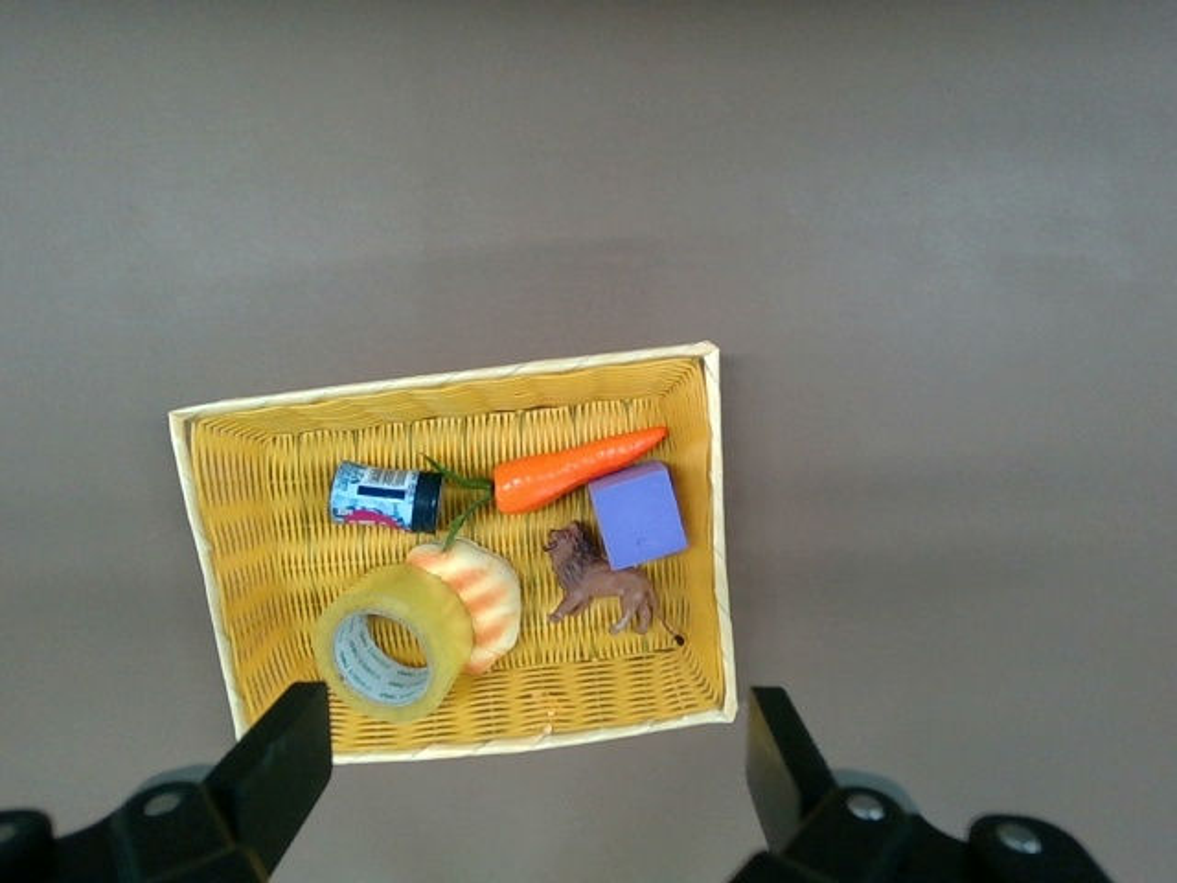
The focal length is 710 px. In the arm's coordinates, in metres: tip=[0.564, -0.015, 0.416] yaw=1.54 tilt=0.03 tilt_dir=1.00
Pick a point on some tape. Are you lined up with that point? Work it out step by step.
Tape: at (394, 690)
Where the gripper would land: (562, 457)
Error right in the image ~ -0.133 m
Error up in the image ~ -0.181 m
Image right, in the arm's axes = (cos(yaw), sin(yaw)) = (cos(1.54), sin(1.54)) = (0.031, 1.000)
Image up, in the arm's axes = (-sin(yaw), cos(yaw)) = (-1.000, 0.031)
Move = error right * image right + error up * image up = -0.133 * (0.031, 1.000) + (-0.181) * (-1.000, 0.031) = (0.177, -0.139) m
New position = tip + move = (0.564, -0.015) + (0.177, -0.139) = (0.741, -0.154) m
Distance to move = sqrt(0.177**2 + (-0.139)**2) = 0.225 m
Lined up (within 0.02 m)? 0.225 >= 0.02, so no
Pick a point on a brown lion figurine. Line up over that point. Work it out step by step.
Brown lion figurine: at (585, 578)
Where the gripper would land: (562, 457)
Error right in the image ~ 0.017 m
Error up in the image ~ -0.095 m
Image right, in the arm's axes = (cos(yaw), sin(yaw)) = (cos(1.54), sin(1.54)) = (0.031, 1.000)
Image up, in the arm's axes = (-sin(yaw), cos(yaw)) = (-1.000, 0.031)
Move = error right * image right + error up * image up = 0.017 * (0.031, 1.000) + (-0.095) * (-1.000, 0.031) = (0.096, 0.014) m
New position = tip + move = (0.564, -0.015) + (0.096, 0.014) = (0.660, -0.001) m
Distance to move = sqrt(0.096**2 + 0.014**2) = 0.097 m
Lined up before the move (within 0.02 m)? 0.097 >= 0.02, so no
